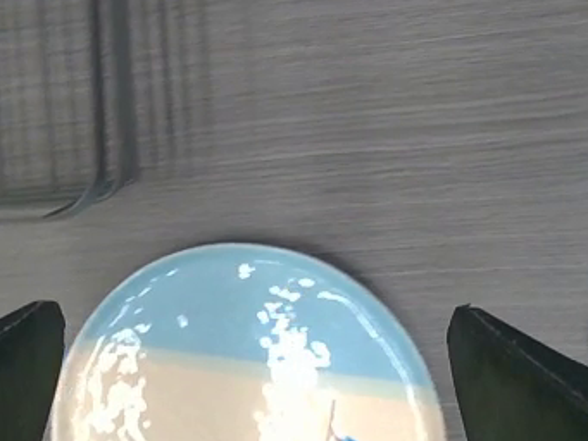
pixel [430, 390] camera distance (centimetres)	33.8
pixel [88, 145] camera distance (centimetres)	37.0
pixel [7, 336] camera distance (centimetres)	11.7
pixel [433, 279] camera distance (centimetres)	34.7
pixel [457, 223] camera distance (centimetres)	34.5
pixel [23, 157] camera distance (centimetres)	37.6
